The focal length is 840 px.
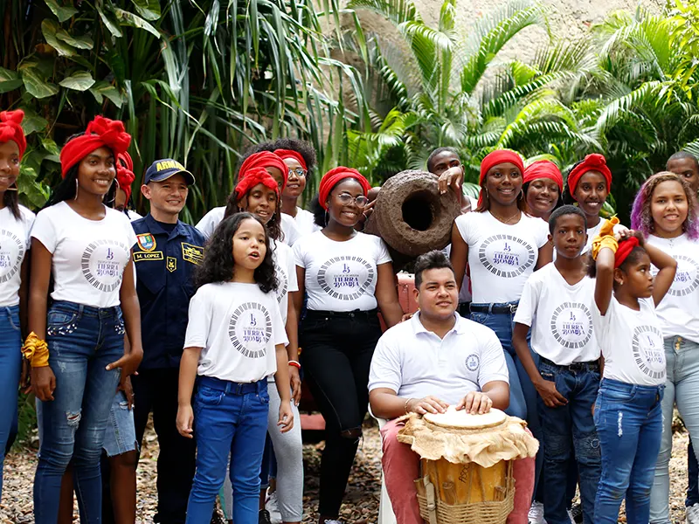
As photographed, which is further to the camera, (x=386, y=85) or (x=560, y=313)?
(x=386, y=85)

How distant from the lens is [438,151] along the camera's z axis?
5.35 metres

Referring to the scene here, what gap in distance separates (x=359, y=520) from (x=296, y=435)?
107 centimetres

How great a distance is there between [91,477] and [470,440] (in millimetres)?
1712

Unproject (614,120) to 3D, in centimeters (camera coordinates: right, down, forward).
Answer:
(347, -185, 1103)

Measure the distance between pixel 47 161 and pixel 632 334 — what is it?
4.43 metres

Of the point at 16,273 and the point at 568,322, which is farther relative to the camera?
the point at 568,322

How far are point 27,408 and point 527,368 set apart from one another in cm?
398

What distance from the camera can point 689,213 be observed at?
446 cm

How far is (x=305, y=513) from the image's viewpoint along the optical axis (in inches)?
205

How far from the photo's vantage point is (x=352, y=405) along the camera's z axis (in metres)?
4.36

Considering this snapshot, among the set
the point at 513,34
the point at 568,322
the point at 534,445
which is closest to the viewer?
the point at 534,445

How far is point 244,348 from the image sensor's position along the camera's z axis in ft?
12.5

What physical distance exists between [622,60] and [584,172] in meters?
8.19

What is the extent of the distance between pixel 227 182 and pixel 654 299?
14.0 feet

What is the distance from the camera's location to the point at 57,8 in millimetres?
6148

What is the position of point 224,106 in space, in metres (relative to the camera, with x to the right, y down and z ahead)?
(-1.06, -1.32, 7.15)

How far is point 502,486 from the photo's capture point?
350 cm

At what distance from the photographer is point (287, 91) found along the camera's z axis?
7.84m

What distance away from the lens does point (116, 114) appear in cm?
679

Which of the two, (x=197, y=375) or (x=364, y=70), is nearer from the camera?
(x=197, y=375)

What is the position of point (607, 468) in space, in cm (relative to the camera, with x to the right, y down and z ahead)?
(120, 96, 392)

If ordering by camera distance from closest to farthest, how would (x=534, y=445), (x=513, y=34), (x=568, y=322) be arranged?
(x=534, y=445), (x=568, y=322), (x=513, y=34)
